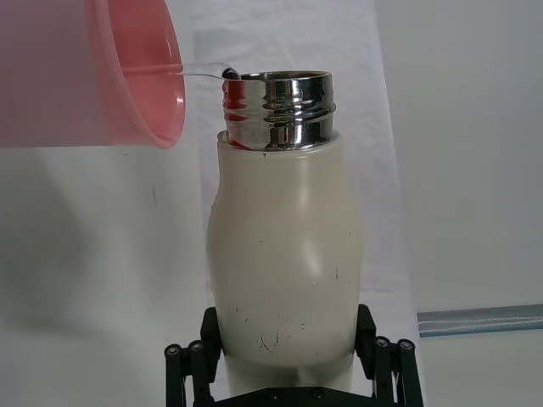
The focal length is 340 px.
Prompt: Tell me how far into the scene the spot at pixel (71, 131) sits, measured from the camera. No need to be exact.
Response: Its depth is about 11 cm.

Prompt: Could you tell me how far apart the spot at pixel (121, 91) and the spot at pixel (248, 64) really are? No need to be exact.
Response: Best guess: 52 cm.

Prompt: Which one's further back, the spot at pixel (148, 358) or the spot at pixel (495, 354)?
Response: The farther one is the spot at pixel (495, 354).

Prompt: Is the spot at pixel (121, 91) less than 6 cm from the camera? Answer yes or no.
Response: No.

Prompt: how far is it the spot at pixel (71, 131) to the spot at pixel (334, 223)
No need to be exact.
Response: Somewhere around 10 cm.

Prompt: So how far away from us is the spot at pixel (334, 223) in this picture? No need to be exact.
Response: Estimated at 13 cm.

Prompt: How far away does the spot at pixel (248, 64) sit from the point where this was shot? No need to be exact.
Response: Looks like 57 cm.

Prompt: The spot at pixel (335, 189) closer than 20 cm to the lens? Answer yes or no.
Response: Yes.

